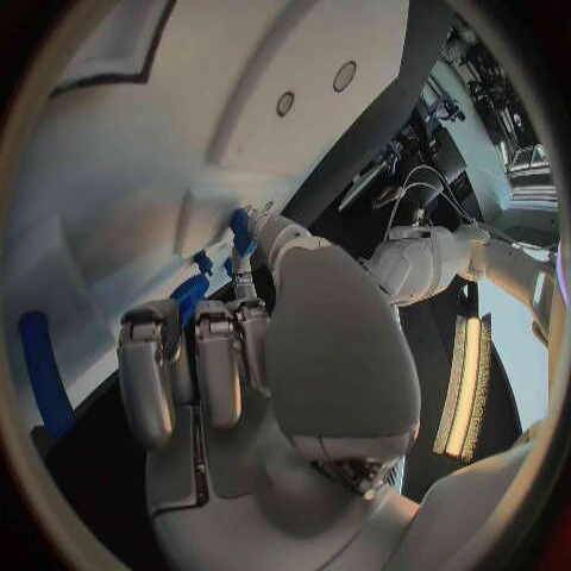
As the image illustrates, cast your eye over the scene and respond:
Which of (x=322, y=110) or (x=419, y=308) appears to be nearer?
(x=322, y=110)

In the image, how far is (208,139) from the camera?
6.2cm

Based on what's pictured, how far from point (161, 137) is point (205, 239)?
79 mm

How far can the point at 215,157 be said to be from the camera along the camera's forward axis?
0.229ft

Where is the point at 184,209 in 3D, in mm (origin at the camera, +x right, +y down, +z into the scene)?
(-58, -37, 83)

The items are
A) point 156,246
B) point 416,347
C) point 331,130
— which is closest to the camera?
point 156,246

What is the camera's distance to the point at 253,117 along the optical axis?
0.200ft

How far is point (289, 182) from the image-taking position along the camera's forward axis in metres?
0.162

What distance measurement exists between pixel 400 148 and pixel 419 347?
1876 millimetres

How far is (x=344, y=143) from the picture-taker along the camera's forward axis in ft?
0.589

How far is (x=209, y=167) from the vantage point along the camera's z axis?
0.076 m

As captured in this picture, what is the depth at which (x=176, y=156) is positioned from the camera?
0.055 metres

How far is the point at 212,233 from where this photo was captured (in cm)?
12.1

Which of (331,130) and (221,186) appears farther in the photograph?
(331,130)

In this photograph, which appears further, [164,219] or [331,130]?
[331,130]

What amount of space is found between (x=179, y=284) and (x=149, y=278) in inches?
2.10

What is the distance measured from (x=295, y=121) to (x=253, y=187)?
2.04 inches

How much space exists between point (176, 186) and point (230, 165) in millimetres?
31

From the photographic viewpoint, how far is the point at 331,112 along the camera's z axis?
0.321ft

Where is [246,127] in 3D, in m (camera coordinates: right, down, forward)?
(-0.017, -0.063, 0.064)

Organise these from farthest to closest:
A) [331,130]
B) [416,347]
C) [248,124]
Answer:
[416,347] > [331,130] > [248,124]

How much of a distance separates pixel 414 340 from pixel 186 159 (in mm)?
2569

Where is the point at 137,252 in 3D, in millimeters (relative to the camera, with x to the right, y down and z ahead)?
(-86, -16, 72)
